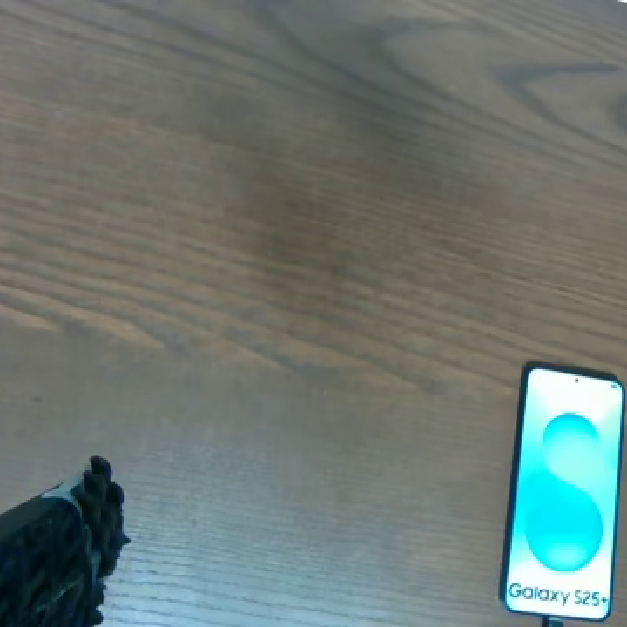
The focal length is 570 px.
Q1. Tool tip moves 100mm along its heading. Still short of the phone afterwards? Answer yes or no.
A1. yes

Q2. Relative to the gripper, how far over to the left or right is the phone (millimeters)? Just the number. Use signs: + is right.
A2. 119

